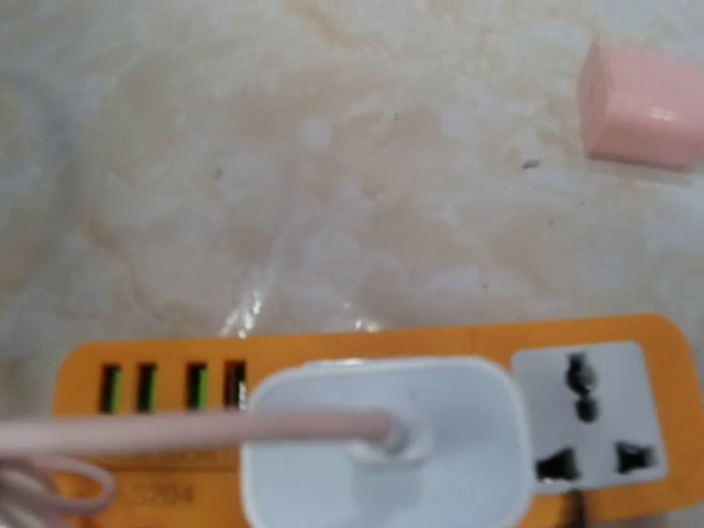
**Question:** For my depth test, please say which of the point at (141, 320) and the point at (155, 33) is the farther object. Reply in plain English.
**Answer:** I'd go with the point at (155, 33).

**Question:** Find out if the point at (549, 68) is farther than 10 cm from the camera
Return a boolean.
**Answer:** True

**Question:** how far the point at (549, 68) from the point at (117, 360)
Report lengths in centimeters. Reply in plain English.
**Answer:** Approximately 19.6 cm.

